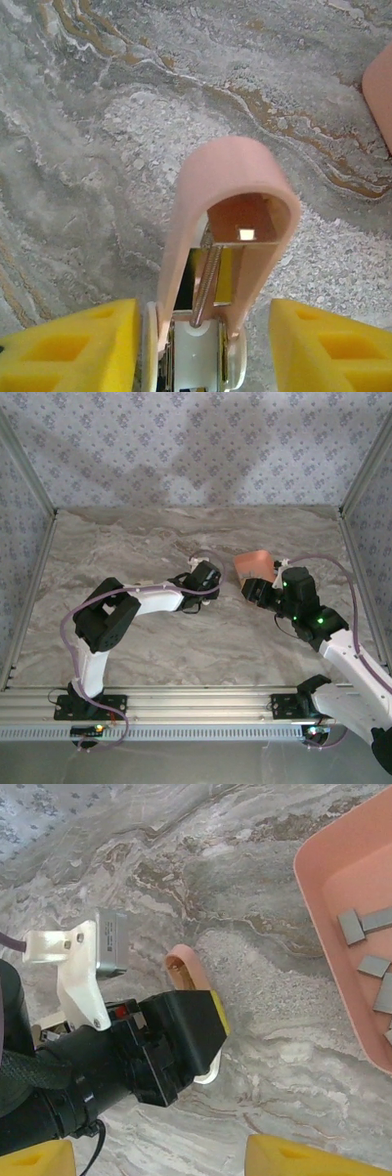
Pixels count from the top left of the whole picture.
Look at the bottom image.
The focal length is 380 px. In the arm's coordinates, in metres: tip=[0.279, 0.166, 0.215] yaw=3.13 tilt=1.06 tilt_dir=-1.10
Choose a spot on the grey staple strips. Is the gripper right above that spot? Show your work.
Grey staple strips: at (389, 991)
Going straight down, the gripper lands at: (368, 1173)
Error right in the picture ≈ 0.041 m
Error up in the picture ≈ 0.107 m
Picture right, in the arm's axes = (cos(yaw), sin(yaw)) = (cos(3.13), sin(3.13)) = (-1.000, 0.012)
Picture up, in the arm's axes = (-sin(yaw), cos(yaw)) = (-0.012, -1.000)
Move = error right · picture right + error up · picture up = 0.041 · (-1.000, 0.012) + 0.107 · (-0.012, -1.000) = (-0.042, -0.107) m
Target = tip + move = (0.279, 0.166) + (-0.042, -0.107) = (0.237, 0.059) m
Length of the move = √((-0.042)² + (-0.107)²) = 0.115 m
Lined up (within 0.02 m)? 0.115 ≥ 0.02, so no
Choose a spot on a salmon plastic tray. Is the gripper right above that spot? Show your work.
Salmon plastic tray: at (360, 874)
Going straight down, the gripper lands at: (368, 1173)
Error right in the picture ≈ 0.046 m (measured parallel to the ground, though from here the point appears left of the landing spot)
Error up in the picture ≈ 0.207 m
Picture right, in the arm's axes = (cos(yaw), sin(yaw)) = (cos(3.13), sin(3.13)) = (-1.000, 0.012)
Picture up, in the arm's axes = (-sin(yaw), cos(yaw)) = (-0.012, -1.000)
Move = error right · picture right + error up · picture up = 0.046 · (-1.000, 0.012) + 0.207 · (-0.012, -1.000) = (-0.048, -0.206) m
Target = tip + move = (0.279, 0.166) + (-0.048, -0.206) = (0.231, -0.040) m
Length of the move = √((-0.048)² + (-0.206)²) = 0.212 m
Lined up (within 0.02 m)? 0.212 ≥ 0.02, so no
